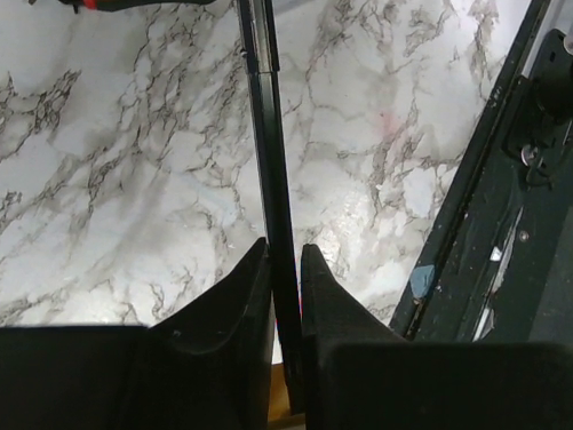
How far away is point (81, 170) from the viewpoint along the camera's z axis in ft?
1.31

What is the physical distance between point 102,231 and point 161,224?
0.164 feet

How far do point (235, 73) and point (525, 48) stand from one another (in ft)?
1.24

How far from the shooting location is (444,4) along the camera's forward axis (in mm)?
530

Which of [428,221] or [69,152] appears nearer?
[69,152]

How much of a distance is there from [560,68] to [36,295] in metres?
0.59

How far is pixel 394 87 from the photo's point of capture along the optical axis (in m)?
0.49

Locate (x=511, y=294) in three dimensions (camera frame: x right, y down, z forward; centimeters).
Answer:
(24.8, 8.7, 48.3)

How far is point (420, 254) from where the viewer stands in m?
0.47

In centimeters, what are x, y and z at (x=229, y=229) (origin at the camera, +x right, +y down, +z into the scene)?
(-5.3, 1.3, 42.3)

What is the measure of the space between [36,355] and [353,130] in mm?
457

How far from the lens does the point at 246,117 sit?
1.462 ft

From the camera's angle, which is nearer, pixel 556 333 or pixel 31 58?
pixel 31 58

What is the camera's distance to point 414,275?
464mm

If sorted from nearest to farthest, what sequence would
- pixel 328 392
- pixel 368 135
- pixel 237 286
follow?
pixel 328 392 → pixel 237 286 → pixel 368 135

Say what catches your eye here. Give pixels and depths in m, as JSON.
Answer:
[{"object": "shaft", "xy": [263, 126], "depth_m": 0.105}]

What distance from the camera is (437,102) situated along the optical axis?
0.50 meters

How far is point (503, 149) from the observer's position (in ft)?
1.68
